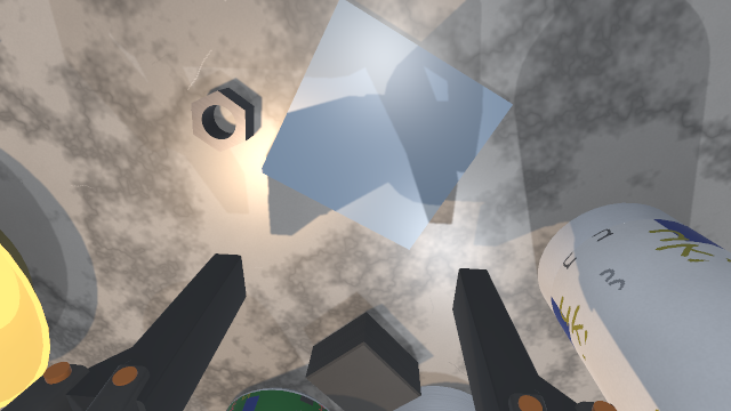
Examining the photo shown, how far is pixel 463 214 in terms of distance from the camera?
6.06 inches

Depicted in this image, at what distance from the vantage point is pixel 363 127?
0.455 ft

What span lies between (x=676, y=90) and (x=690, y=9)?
0.026 metres

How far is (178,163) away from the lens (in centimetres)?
15.2

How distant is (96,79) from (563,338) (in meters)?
0.227

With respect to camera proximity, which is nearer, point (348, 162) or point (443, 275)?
point (348, 162)

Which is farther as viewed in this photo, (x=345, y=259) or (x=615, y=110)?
(x=345, y=259)

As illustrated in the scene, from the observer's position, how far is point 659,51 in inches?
4.97

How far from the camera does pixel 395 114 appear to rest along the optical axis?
136mm

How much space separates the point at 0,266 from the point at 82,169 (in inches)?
2.74

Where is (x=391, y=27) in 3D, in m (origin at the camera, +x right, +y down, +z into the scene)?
(0.009, -0.061, 0.128)

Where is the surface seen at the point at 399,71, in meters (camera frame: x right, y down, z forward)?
(0.012, -0.047, 0.130)

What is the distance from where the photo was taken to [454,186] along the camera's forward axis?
0.479 ft

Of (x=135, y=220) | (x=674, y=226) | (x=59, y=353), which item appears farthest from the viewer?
(x=59, y=353)

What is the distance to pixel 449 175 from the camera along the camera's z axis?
0.144m

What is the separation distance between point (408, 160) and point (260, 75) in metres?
0.063

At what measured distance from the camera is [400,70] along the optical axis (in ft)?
0.426
